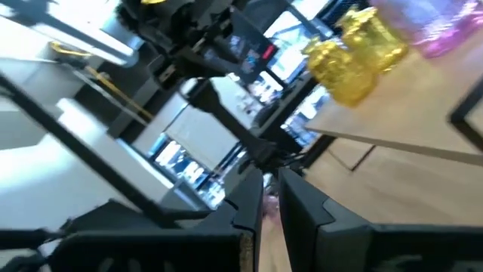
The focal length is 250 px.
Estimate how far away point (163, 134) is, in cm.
371.6
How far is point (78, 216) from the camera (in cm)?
321.7
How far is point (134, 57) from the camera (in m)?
3.435
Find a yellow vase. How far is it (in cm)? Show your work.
Pixel: (341, 74)
Endpoints: (305, 48), (366, 95)
Span in pixels = √((366 − 305)² + (95 − 48)²) = 77 px
Physical span ≈ 11.0 cm
Distance = focal length × physical span / span in pixels = 250 × 11.0 / 77 = 35.7 cm
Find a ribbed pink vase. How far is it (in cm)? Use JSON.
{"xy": [435, 23], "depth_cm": 23.9}
